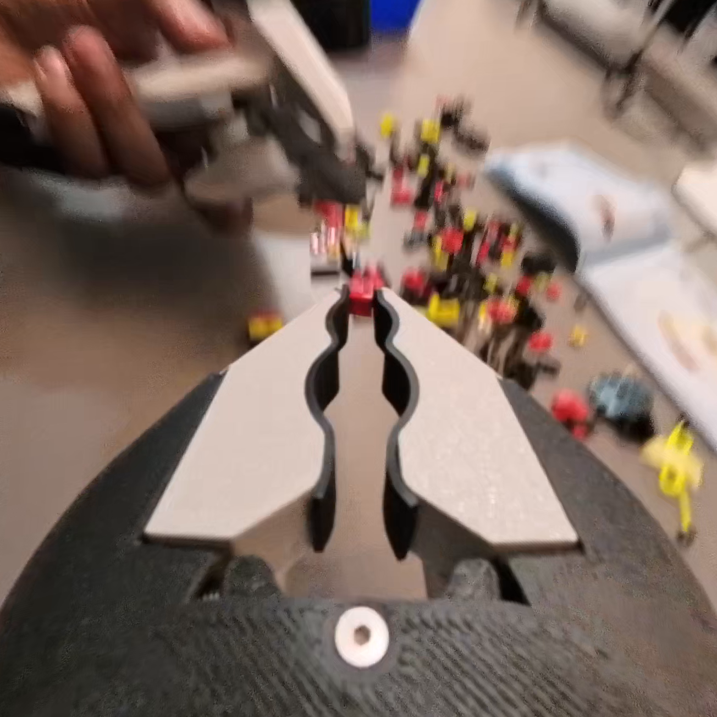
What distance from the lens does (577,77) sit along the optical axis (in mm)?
461

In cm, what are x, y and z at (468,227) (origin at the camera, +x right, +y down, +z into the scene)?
(7.4, -8.9, 29.1)

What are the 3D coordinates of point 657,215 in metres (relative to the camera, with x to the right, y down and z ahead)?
(0.222, -0.107, 0.318)

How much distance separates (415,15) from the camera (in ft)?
1.36

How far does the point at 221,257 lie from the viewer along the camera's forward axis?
247 millimetres

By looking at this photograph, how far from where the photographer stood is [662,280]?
31.3 centimetres

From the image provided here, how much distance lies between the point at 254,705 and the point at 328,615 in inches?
0.43

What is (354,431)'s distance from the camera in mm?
215

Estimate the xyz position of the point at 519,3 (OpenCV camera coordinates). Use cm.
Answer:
(20.6, -45.5, 53.2)

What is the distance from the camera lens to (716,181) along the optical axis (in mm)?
404

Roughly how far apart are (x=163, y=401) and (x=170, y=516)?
148 mm

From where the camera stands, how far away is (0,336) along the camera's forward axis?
20.1 centimetres

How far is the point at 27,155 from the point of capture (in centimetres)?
17.7

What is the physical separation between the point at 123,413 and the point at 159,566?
0.507 ft

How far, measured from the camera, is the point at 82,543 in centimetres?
6.5
